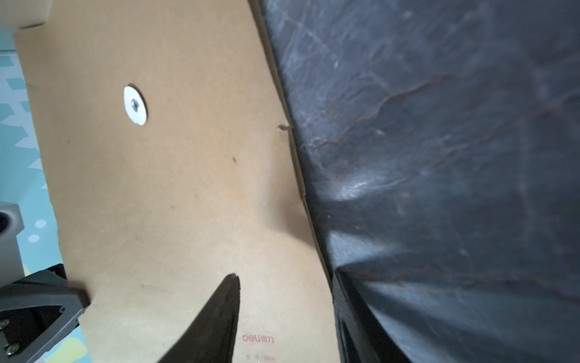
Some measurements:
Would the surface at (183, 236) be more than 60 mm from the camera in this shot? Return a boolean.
True
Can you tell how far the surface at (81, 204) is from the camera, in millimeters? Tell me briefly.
Looks like 204 mm.
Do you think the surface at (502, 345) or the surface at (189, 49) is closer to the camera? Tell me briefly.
Should be the surface at (502, 345).
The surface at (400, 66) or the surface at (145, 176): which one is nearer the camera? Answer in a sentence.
The closer one is the surface at (400, 66).
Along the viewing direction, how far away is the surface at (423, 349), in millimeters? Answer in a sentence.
I'd say 81 mm.
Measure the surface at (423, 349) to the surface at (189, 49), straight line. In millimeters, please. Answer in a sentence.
I get 155 mm.
